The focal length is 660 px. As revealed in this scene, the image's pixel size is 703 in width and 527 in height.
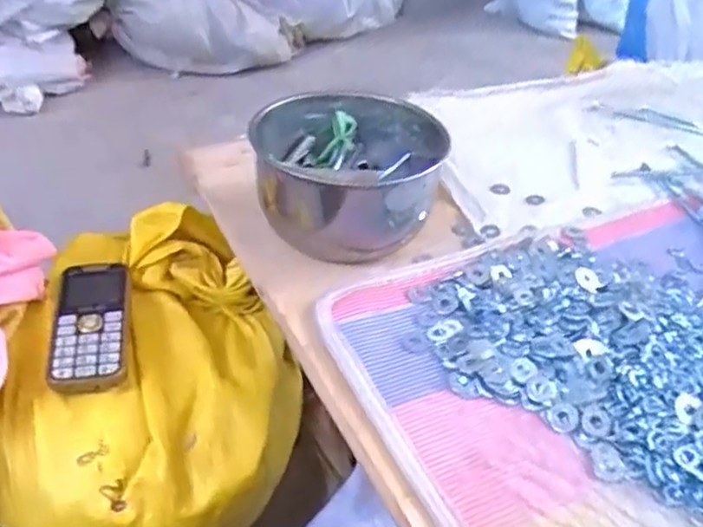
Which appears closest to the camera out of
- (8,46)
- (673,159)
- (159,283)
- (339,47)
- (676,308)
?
(676,308)

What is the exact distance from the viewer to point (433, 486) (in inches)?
15.55

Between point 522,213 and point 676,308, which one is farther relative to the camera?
point 522,213

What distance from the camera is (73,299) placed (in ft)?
1.820

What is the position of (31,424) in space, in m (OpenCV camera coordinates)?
(-0.235, 0.118, 0.487)

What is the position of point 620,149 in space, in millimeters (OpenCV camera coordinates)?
(317, -134, 780)

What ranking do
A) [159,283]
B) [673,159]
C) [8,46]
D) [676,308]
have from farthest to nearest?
[8,46] → [673,159] → [159,283] → [676,308]

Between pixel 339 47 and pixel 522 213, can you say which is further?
pixel 339 47

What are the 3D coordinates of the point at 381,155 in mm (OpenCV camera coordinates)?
(29, -104, 638)

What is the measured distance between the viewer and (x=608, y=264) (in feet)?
1.857

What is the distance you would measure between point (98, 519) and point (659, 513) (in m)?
0.372

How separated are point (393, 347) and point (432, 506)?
12.7 cm

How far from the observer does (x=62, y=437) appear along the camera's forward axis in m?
0.481

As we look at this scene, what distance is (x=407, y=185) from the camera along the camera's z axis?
0.514 m

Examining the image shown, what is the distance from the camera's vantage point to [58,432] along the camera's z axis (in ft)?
1.583

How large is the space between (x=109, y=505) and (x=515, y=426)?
291 millimetres

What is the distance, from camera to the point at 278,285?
1.743 ft

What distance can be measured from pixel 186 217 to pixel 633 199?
44.4cm

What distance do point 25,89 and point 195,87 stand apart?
0.537 m

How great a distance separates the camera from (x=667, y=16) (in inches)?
51.95

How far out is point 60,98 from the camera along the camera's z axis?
5.813ft

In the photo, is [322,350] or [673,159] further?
[673,159]

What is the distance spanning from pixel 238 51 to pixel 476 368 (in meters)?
1.943
